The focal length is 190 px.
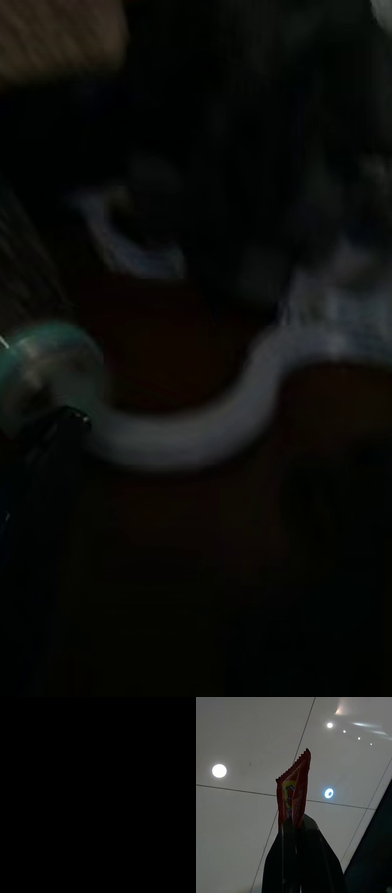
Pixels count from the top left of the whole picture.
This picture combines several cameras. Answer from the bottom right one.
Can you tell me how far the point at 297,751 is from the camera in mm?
742

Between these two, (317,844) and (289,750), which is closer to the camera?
(317,844)

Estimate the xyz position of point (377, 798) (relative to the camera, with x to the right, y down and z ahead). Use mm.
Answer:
(482, 19, 1137)

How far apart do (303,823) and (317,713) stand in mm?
720

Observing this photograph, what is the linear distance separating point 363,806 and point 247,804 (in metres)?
0.689

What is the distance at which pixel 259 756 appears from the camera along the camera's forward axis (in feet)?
2.205

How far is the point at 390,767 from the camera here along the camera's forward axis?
1.083 meters

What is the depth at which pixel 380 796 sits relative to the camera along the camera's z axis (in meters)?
1.142

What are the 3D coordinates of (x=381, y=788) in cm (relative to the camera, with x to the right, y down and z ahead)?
(49.3, -3.8, 111.4)

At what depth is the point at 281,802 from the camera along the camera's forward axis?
0.485 feet

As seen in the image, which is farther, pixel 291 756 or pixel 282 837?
pixel 291 756

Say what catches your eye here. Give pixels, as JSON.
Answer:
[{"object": "red snack wrapper", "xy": [294, 786]}]

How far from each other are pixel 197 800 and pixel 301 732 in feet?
1.468

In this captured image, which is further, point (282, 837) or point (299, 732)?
point (299, 732)

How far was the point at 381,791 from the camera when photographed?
1.132 meters

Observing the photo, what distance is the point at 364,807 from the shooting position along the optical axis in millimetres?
1105

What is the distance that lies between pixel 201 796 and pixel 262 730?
0.999 feet

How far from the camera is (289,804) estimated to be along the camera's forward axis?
0.129m
